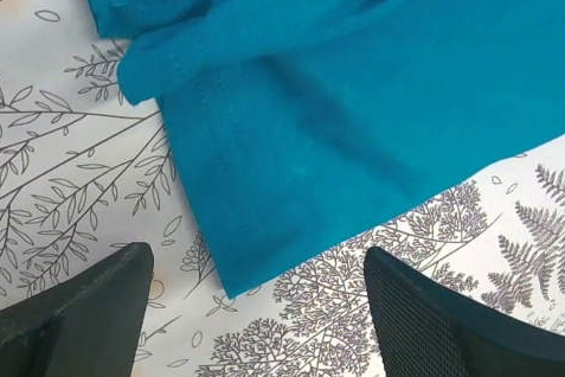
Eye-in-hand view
- The teal cloth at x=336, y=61 closer than 5 centimetres to the fingertips?
- Nope
